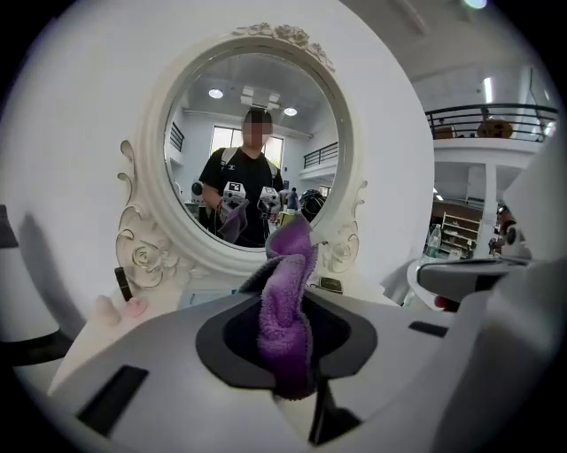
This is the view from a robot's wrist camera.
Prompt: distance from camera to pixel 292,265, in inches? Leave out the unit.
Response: 3.6

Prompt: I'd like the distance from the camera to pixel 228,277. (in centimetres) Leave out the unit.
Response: 27.6

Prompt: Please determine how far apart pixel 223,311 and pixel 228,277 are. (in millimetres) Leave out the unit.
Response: 236

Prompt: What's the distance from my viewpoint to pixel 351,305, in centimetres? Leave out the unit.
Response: 7.0

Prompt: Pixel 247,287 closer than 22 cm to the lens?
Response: yes

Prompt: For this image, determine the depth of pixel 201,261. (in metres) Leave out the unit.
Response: 0.235

